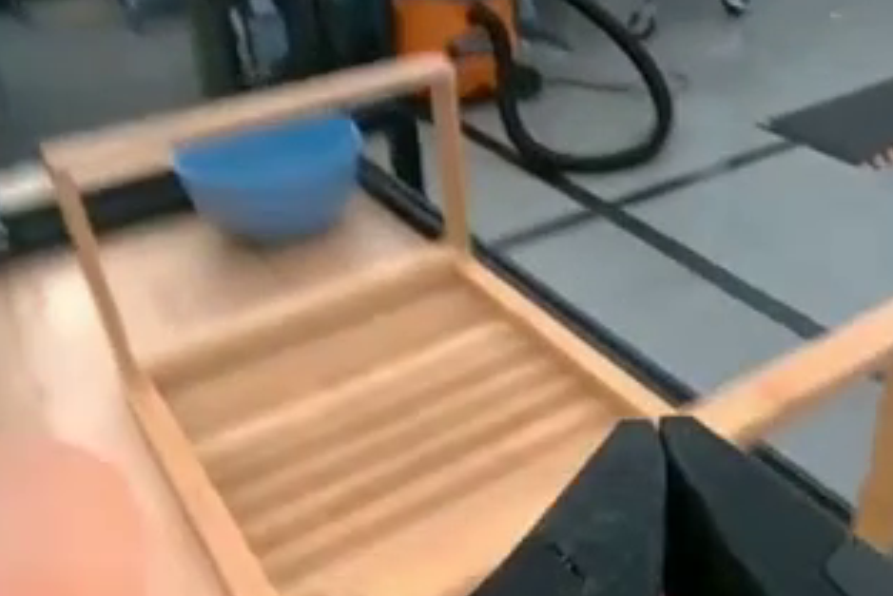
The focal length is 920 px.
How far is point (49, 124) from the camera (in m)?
3.037
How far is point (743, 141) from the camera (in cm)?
291.8
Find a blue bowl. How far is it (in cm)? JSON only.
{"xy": [255, 189], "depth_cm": 69.5}
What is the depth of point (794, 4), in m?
4.110
